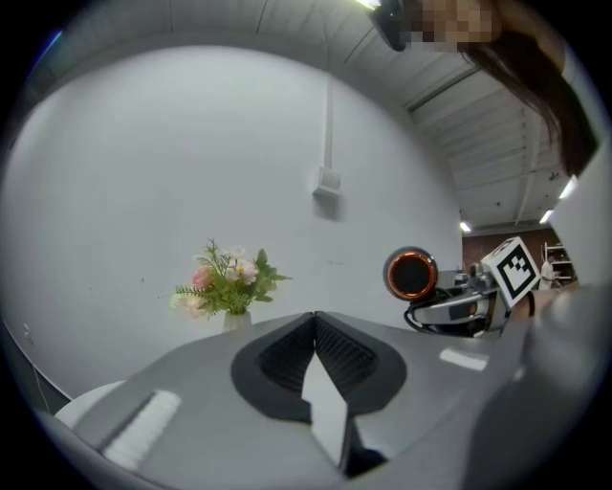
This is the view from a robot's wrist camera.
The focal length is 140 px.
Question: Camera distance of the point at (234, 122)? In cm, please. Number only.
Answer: 36.8

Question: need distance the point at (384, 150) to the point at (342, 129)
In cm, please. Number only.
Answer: 28.4

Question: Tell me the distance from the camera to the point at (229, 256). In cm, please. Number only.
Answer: 18.3

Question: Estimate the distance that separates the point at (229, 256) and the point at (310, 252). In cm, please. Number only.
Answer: 28.9

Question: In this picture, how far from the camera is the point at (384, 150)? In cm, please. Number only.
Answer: 64.9

